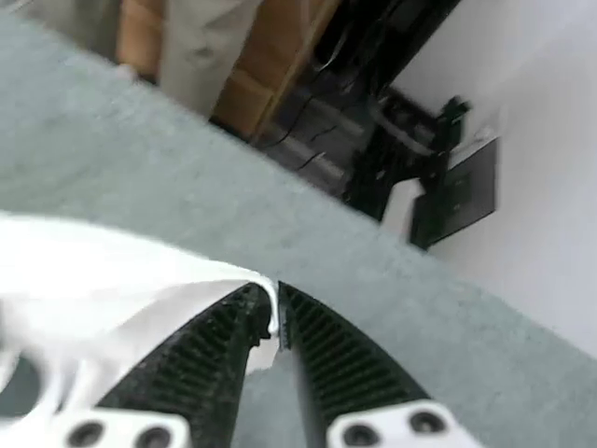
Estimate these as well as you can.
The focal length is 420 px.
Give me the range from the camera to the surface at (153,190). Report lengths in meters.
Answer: 0.308m
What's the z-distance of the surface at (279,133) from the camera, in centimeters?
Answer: 112.5cm
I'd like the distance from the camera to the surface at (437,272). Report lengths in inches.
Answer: 14.2in
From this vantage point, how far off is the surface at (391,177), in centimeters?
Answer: 111.3cm
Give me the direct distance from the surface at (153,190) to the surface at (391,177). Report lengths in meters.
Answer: 0.886m
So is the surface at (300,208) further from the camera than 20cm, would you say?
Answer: yes
